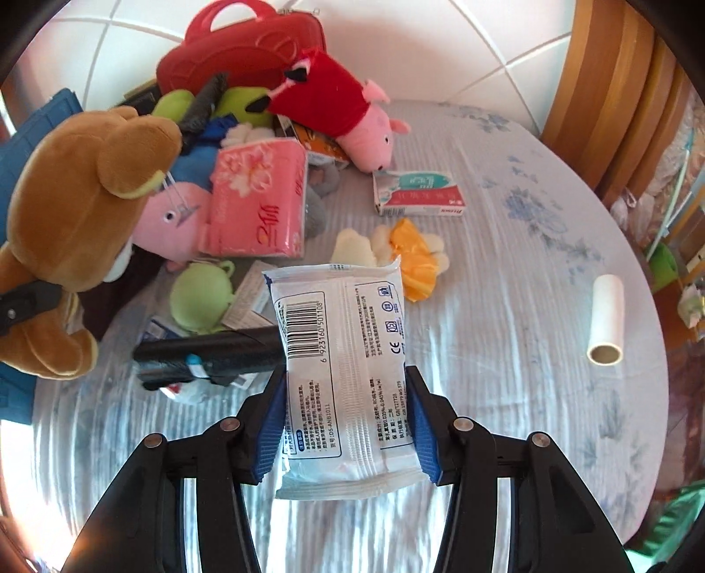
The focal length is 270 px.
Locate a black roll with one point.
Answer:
[212, 353]

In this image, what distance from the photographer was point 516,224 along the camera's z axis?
0.968ft

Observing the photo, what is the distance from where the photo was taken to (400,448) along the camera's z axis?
0.095 m

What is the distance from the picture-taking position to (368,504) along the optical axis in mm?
172

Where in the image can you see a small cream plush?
[392, 247]

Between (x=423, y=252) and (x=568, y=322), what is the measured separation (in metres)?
0.192

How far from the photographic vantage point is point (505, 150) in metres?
0.386

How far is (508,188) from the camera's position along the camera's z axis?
1.084 feet

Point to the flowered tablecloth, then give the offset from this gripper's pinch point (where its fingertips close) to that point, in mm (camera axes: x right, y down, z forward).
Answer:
[529, 265], offset (213, -79, 136)

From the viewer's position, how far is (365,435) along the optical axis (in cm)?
9.9

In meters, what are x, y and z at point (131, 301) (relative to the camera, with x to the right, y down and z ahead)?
(-0.281, 0.001, 0.272)

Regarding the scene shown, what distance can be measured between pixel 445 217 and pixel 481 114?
422 mm

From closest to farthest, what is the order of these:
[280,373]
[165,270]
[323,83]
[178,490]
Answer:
[178,490]
[280,373]
[323,83]
[165,270]

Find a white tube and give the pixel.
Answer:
(606,318)

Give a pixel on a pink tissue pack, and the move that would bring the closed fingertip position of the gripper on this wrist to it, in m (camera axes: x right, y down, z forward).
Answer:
(258,199), offset (-0.083, -0.131, 0.100)

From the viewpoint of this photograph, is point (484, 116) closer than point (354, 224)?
No

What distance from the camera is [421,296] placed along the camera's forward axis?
242 mm

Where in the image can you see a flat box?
(417, 194)

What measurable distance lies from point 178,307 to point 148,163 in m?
0.179

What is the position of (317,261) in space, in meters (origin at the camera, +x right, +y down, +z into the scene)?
(-0.031, -0.042, 0.280)

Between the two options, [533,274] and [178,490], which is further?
[533,274]

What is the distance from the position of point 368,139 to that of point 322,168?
7.1cm

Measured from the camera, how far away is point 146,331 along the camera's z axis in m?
0.216
